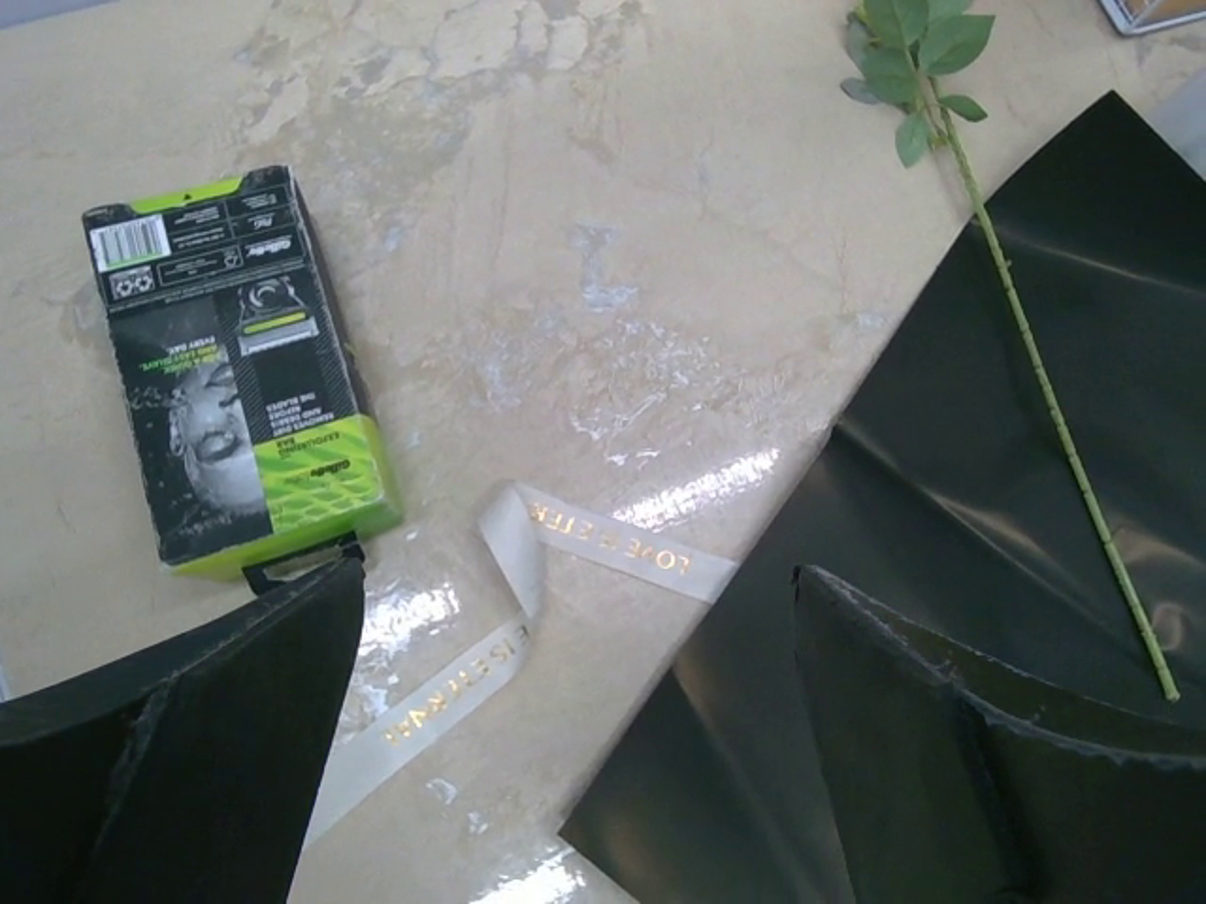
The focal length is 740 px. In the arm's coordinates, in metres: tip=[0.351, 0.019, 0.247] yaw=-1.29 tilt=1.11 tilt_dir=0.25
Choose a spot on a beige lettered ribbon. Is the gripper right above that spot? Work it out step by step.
Beige lettered ribbon: pixel (524, 522)
Going straight down, the gripper lands at: (564, 627)
Error right in the picture ≈ -0.020 m
Error up in the picture ≈ 0.049 m
Picture right, in the arm's axes = (cos(yaw), sin(yaw)) = (cos(-1.29), sin(-1.29)) = (0.277, -0.961)
Picture up, in the arm's axes = (-sin(yaw), cos(yaw)) = (0.961, 0.277)
Move = error right × picture right + error up × picture up = -0.020 × (0.277, -0.961) + 0.049 × (0.961, 0.277) = (0.042, 0.033) m
Goal = tip + move = (0.351, 0.019) + (0.042, 0.033) = (0.393, 0.052) m
Length of the move = √(0.042² + 0.033²) = 0.053 m
Lined up (within 0.02 m)? 0.053 ≥ 0.02, so no
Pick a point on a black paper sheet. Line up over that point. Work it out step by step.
Black paper sheet: pixel (939, 503)
Going straight down, the gripper lands at: (564, 627)
Error right in the picture ≈ 0.208 m
Error up in the picture ≈ 0.067 m
Picture right, in the arm's axes = (cos(yaw), sin(yaw)) = (cos(-1.29), sin(-1.29)) = (0.277, -0.961)
Picture up, in the arm's axes = (-sin(yaw), cos(yaw)) = (0.961, 0.277)
Move = error right × picture right + error up × picture up = 0.208 × (0.277, -0.961) + 0.067 × (0.961, 0.277) = (0.122, -0.181) m
Goal = tip + move = (0.351, 0.019) + (0.122, -0.181) = (0.473, -0.162) m
Length of the move = √(0.122² + (-0.181)²) = 0.218 m
Lined up to begin with (within 0.02 m)? 0.218 ≥ 0.02, so no
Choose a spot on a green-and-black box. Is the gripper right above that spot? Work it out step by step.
Green-and-black box: pixel (257, 441)
Going straight down, the gripper lands at: (564, 627)
Error right in the picture ≈ -0.140 m
Error up in the picture ≈ 0.077 m
Picture right, in the arm's axes = (cos(yaw), sin(yaw)) = (cos(-1.29), sin(-1.29)) = (0.277, -0.961)
Picture up, in the arm's axes = (-sin(yaw), cos(yaw)) = (0.961, 0.277)
Move = error right × picture right + error up × picture up = -0.140 × (0.277, -0.961) + 0.077 × (0.961, 0.277) = (0.035, 0.156) m
Goal = tip + move = (0.351, 0.019) + (0.035, 0.156) = (0.386, 0.175) m
Length of the move = √(0.035² + 0.156²) = 0.160 m
Lined up (within 0.02 m)? 0.160 ≥ 0.02, so no
